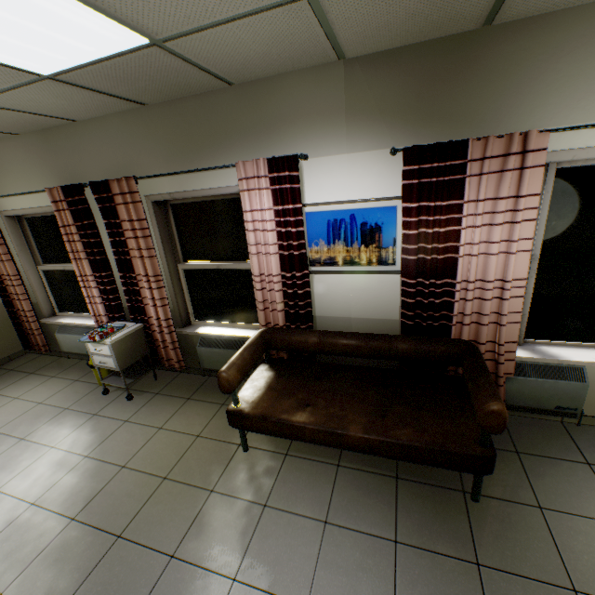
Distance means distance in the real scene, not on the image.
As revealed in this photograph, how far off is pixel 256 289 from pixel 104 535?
238cm

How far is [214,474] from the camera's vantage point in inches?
106

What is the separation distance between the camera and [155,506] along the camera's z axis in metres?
2.47

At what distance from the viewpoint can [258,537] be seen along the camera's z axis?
2176mm

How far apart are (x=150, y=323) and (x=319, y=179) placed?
9.34 ft

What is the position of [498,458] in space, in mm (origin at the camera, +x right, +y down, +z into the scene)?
(1752, 1404, 2590)

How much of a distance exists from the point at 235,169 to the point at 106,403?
131 inches

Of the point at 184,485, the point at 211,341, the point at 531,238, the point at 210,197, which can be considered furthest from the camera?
the point at 211,341

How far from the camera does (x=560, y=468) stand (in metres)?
2.46

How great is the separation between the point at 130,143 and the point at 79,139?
74 cm

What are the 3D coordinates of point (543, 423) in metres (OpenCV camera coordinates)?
(2.39, 1.23, 2.90)

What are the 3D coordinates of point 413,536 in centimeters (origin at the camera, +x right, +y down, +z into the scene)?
(81, 168, 209)

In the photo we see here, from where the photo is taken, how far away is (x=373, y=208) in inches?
108

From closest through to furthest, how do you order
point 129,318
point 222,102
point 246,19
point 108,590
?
point 246,19
point 108,590
point 222,102
point 129,318

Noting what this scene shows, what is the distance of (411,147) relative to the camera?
2.37m

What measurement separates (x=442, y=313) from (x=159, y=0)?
2900 mm

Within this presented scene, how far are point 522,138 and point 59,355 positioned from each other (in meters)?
6.85

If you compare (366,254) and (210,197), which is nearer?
(366,254)

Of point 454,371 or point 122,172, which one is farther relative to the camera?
point 122,172

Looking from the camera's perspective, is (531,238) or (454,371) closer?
(531,238)

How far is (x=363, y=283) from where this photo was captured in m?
3.04

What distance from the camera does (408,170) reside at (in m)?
2.43

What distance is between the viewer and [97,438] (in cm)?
326
